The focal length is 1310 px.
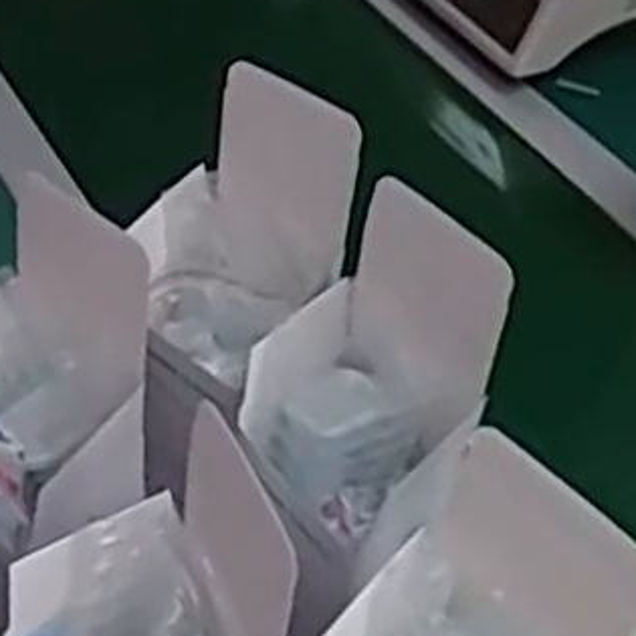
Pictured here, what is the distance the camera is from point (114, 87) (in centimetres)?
152.7

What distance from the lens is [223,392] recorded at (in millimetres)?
525

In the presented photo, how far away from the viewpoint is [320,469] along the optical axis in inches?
20.17

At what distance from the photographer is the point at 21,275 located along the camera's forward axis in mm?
493

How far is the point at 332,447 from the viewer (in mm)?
508

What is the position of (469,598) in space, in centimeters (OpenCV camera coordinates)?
(4.7, 8.7, 42.8)

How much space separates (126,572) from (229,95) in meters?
0.206

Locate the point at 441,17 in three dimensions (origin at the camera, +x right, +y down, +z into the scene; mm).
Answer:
(94, -232, 1014)

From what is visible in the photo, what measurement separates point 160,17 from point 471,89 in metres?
0.563

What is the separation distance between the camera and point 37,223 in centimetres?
47.9

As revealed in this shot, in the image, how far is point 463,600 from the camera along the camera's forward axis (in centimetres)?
42.9

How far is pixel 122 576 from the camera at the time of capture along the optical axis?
0.427 metres

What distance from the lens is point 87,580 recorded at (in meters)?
0.423

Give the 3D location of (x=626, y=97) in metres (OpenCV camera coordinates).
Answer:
(0.226, -0.163, 0.989)

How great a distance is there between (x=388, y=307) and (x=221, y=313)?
79 millimetres
